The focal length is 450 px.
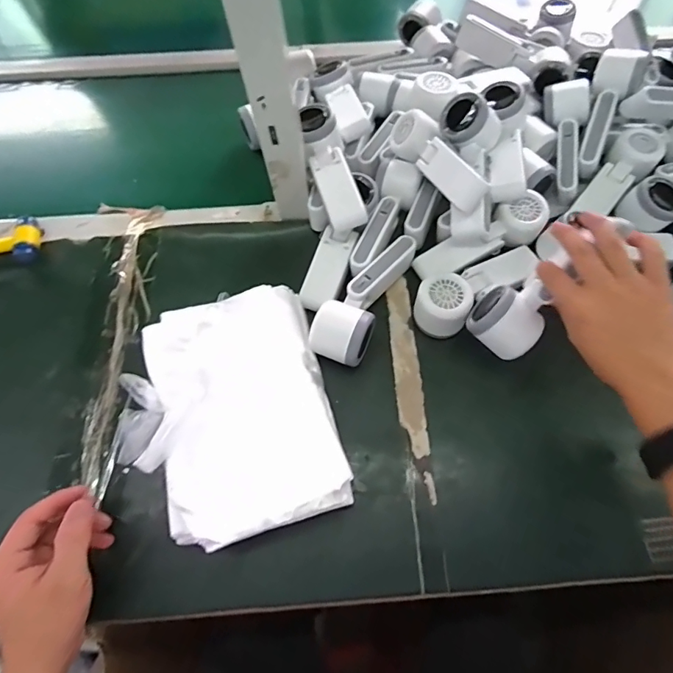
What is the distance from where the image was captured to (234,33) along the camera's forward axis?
354 millimetres

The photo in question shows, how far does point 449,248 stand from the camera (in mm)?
507

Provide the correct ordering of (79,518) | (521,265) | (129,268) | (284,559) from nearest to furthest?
(79,518)
(284,559)
(521,265)
(129,268)

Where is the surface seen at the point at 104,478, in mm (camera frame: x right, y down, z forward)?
(-218, 132, 457)

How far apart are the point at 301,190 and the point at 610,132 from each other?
412 millimetres

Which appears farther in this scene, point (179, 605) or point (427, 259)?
point (427, 259)

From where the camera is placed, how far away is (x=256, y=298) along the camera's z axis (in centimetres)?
47.6

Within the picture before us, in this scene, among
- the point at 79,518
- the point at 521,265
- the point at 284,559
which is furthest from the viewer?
the point at 521,265

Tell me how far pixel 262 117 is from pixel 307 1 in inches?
27.76

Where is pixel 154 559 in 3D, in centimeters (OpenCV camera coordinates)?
(-15.7, 19.2, 42.4)

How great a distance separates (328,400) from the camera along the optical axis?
0.45 meters

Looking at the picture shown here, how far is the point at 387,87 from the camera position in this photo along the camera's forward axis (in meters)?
0.60

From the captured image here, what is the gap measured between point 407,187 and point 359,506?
35.5cm

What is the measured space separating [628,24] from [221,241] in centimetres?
62.1

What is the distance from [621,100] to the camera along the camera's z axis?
1.739ft

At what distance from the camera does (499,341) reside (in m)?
0.43

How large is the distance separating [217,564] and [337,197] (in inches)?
14.66

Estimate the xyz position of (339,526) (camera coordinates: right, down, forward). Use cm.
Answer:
(0.5, 17.4, 43.6)

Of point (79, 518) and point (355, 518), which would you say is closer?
point (79, 518)

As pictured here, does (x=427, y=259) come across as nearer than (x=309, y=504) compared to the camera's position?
No

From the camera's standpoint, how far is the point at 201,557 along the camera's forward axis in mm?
427

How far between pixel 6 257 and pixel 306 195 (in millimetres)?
371

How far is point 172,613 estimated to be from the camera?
412 millimetres
